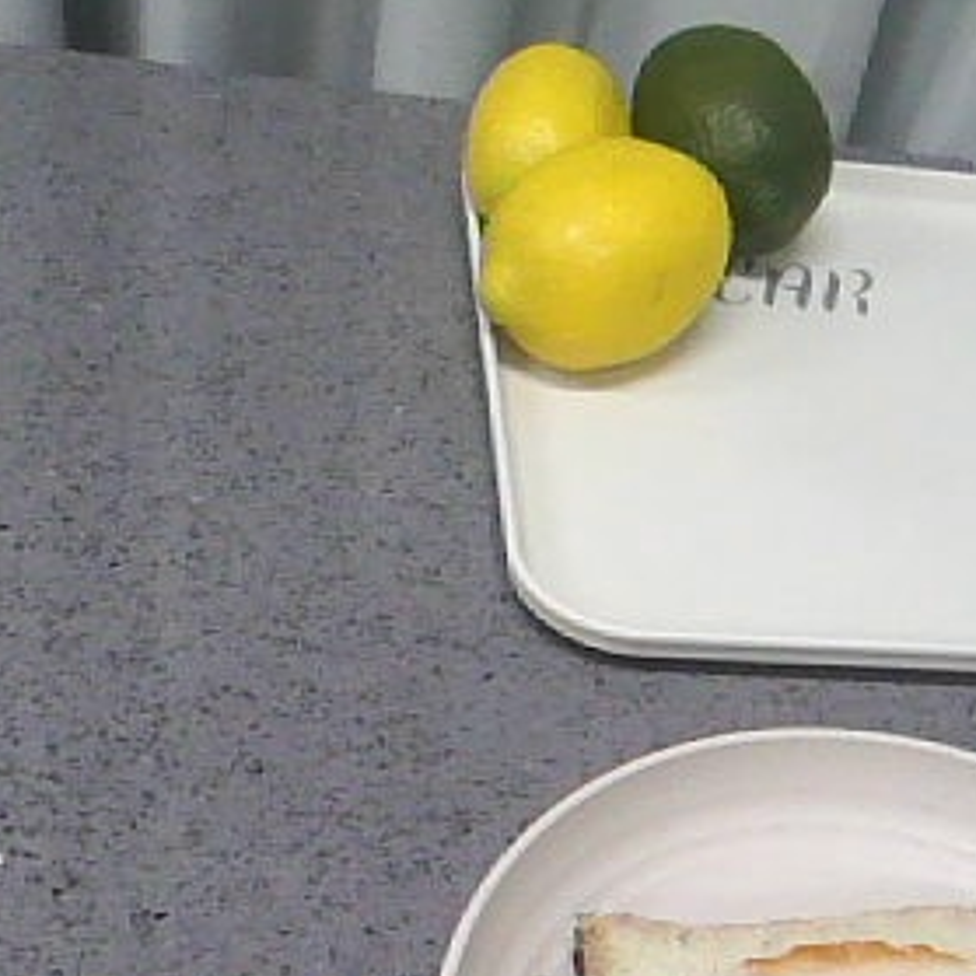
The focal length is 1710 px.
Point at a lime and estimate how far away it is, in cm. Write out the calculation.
Pixel: (718, 96)
Edges: (666, 42), (812, 212)
Size in the image = sqrt((812 - 666)**2 + (212 - 42)**2) = 224 px
Real size ~ 7.5 cm
Depth = focal length * real size / size in the image = 1710 * 7.5 / 224 = 57.3 cm
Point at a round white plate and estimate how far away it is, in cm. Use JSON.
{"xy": [757, 823], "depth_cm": 40.2}
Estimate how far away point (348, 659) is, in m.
0.43
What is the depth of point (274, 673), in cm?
42.6
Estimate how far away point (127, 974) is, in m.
0.36
